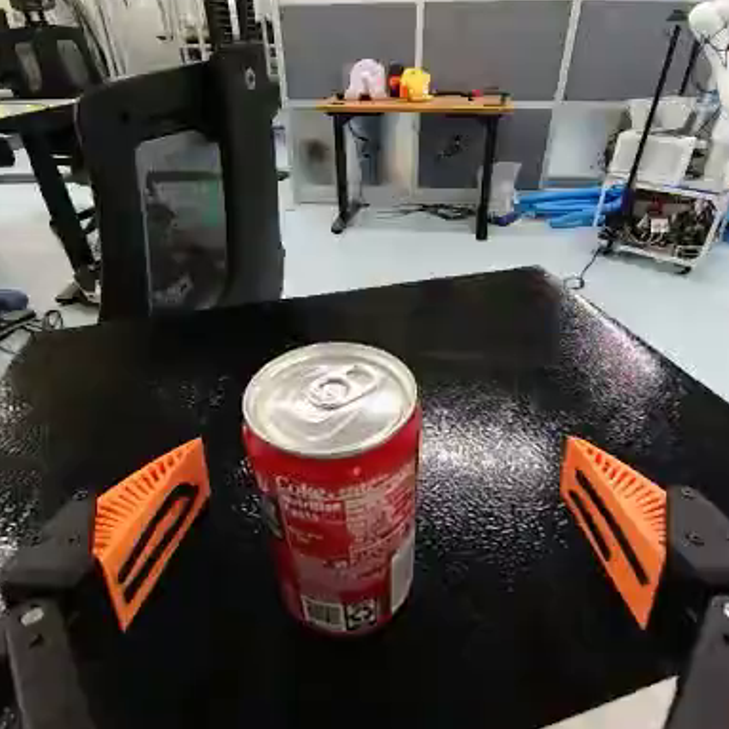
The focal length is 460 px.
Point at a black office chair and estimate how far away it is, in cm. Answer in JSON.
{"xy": [193, 162], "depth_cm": 51.8}
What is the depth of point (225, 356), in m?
0.338
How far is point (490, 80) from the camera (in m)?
2.698
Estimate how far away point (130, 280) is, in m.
0.490
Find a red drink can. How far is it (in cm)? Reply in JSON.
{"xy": [339, 514], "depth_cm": 13.5}
